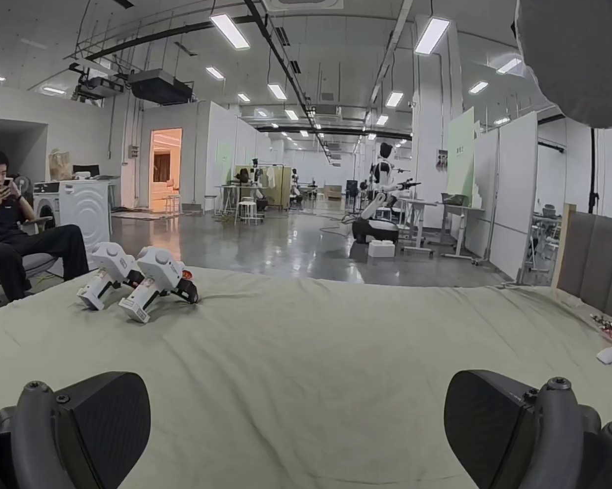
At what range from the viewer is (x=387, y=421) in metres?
0.371

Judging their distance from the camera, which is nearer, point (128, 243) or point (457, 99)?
point (128, 243)

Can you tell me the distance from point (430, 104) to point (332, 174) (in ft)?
9.895

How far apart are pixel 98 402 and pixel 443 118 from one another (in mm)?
6534

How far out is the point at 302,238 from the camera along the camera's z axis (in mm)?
4477

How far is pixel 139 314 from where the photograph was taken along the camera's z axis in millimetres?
601

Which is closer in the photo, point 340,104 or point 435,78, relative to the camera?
point 435,78

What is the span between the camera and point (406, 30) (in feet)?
15.948

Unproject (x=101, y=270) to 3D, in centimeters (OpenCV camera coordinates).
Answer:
(-60.9, 8.0, 69.0)

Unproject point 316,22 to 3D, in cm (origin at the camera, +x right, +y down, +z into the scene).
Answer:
(27.8, -512.0, 512.7)

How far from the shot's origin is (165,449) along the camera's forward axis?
27.7cm

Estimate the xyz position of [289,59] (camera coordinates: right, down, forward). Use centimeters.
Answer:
(-40.9, -497.5, 645.4)

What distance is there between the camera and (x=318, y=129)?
6958 millimetres

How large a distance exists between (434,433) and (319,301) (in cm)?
54.3

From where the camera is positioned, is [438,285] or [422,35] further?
[422,35]

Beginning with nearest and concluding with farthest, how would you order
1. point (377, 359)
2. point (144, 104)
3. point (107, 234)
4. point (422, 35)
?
point (377, 359) → point (107, 234) → point (422, 35) → point (144, 104)

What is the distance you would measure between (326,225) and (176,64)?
18.157 ft

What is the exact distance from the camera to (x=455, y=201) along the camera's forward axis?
345.6cm

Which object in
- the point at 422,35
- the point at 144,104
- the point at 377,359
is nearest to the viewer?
the point at 377,359

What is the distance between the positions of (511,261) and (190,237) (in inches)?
170.77

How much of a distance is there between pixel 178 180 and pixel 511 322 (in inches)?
292.22

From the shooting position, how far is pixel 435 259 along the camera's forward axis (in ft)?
11.329

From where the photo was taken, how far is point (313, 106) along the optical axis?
7.173 m
